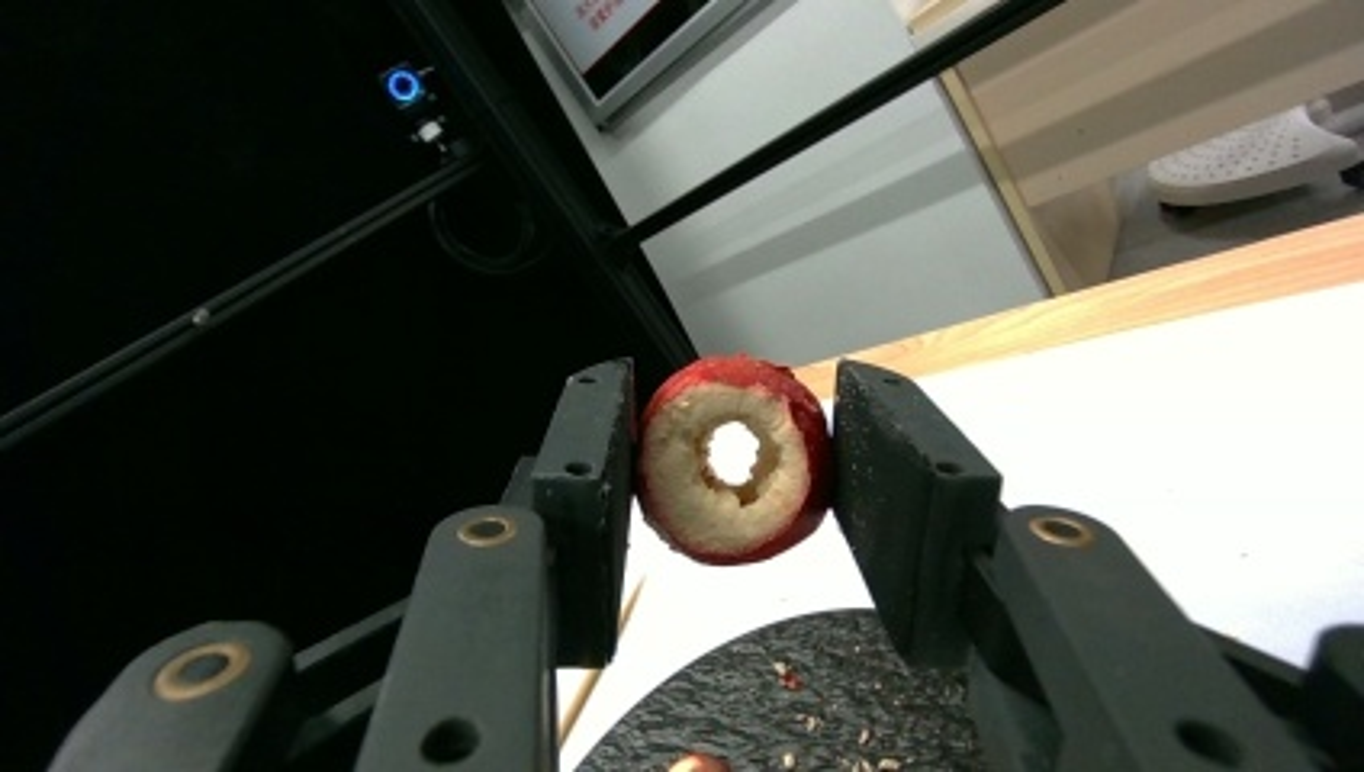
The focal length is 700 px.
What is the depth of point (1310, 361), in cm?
25.6
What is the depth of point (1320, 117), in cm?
164.7
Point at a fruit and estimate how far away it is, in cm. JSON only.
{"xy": [731, 522], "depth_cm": 10.3}
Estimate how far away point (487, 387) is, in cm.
156.7
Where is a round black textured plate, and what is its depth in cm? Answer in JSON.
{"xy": [863, 715], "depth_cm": 22.8}
